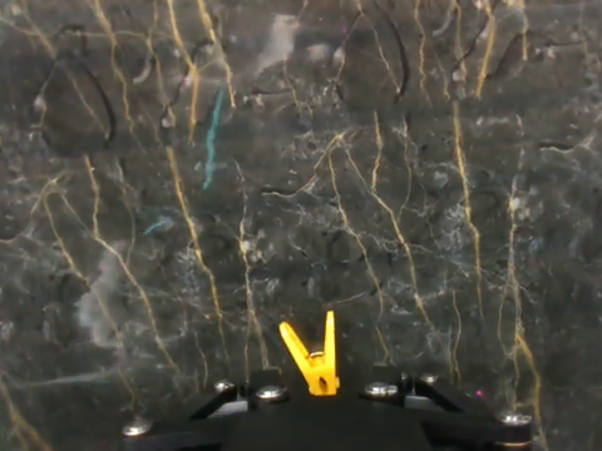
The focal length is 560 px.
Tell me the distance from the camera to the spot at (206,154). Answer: Approx. 0.287 m
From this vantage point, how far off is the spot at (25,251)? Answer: Approx. 0.304 m
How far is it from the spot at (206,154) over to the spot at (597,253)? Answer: Approx. 0.216 m
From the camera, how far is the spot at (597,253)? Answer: Approx. 0.303 m
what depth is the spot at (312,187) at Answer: Approx. 0.292 m
